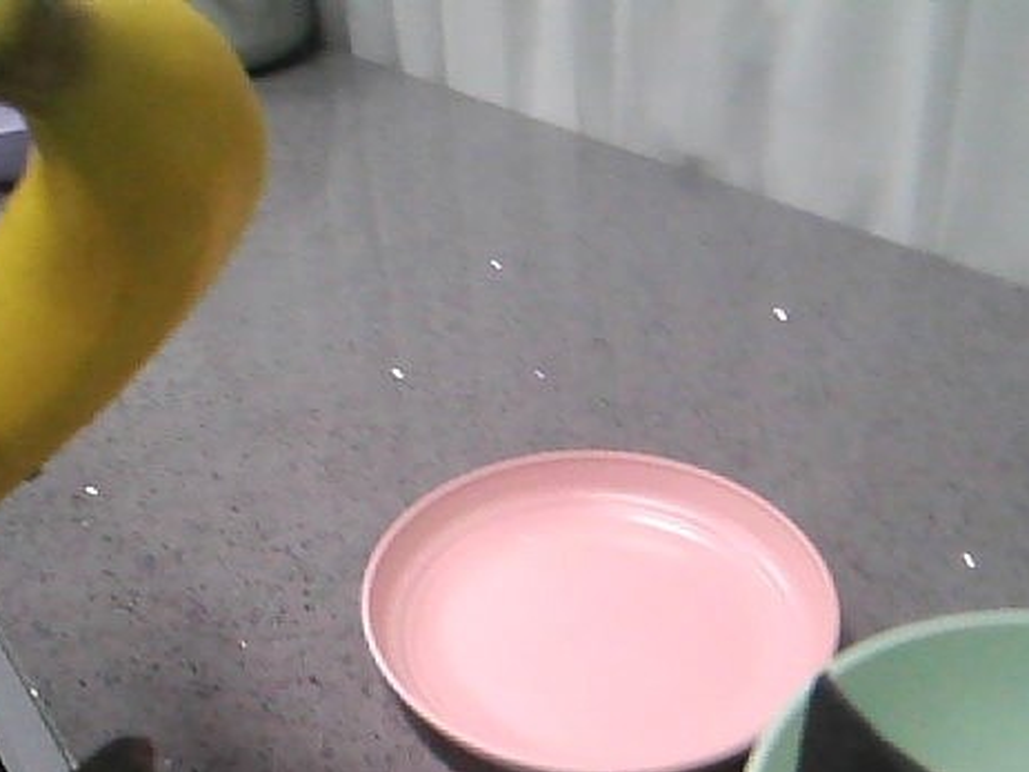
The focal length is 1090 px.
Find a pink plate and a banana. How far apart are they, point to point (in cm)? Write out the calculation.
Pink plate: pixel (596, 617), depth ≈ 47.3 cm
Banana: pixel (134, 201), depth ≈ 18.6 cm
Gap across the image ≈ 15.1 cm
Depth gap = 47.3 − 18.6 = 28.7 cm
Straight-line distance = √(gap across the image² + depth gap²) = √(15.1² + 28.7²) = 32.4 cm
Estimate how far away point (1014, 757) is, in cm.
34.4
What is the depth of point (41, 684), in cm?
46.5
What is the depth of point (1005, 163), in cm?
68.9
